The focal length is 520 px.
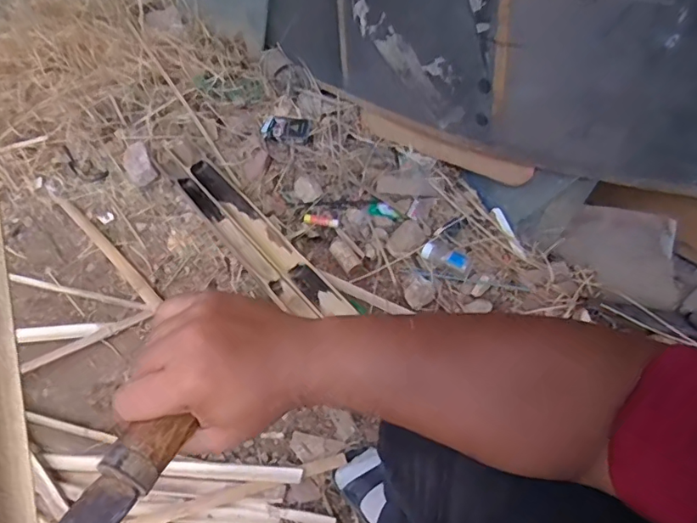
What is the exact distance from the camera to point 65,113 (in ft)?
4.164

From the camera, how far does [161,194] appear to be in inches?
46.69

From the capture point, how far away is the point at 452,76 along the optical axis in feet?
3.052

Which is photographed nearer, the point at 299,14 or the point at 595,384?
the point at 595,384

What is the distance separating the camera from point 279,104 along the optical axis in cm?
122.9

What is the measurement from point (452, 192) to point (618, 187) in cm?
31.2

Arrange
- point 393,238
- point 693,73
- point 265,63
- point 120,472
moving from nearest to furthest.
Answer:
point 120,472
point 693,73
point 393,238
point 265,63

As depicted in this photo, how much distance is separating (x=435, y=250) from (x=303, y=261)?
258mm

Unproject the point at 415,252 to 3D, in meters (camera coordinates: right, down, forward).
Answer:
(0.133, -0.018, 1.015)

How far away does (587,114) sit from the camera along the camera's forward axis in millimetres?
908

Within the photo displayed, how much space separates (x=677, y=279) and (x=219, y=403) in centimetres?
99.5

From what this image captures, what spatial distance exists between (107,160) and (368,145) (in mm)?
635

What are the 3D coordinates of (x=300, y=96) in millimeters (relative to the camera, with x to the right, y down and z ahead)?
(-120, -413, 1293)

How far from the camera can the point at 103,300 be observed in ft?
3.445

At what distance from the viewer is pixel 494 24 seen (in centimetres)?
80.5

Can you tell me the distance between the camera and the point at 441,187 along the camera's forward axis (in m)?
1.061

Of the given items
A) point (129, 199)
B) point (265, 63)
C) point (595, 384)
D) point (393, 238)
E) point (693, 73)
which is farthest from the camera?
point (265, 63)

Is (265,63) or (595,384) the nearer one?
(595,384)

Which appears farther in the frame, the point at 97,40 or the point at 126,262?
the point at 97,40

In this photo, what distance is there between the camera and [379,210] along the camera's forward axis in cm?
106.8

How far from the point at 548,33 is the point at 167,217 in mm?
850

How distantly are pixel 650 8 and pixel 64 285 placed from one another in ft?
3.730

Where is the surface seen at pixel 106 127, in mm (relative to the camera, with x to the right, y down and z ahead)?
(-597, -330, 1288)
